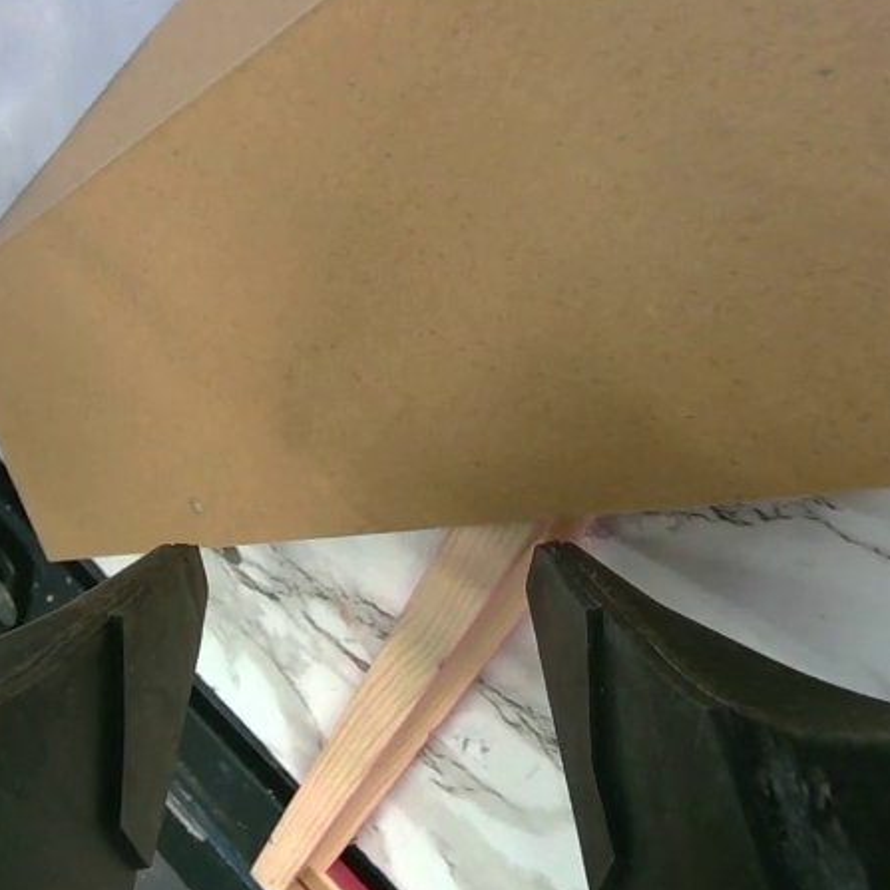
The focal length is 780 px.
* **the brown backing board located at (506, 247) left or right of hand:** Right
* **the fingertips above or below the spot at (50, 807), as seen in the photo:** Above
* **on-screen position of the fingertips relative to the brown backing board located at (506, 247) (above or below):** Below
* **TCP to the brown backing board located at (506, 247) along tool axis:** 1.0 inches
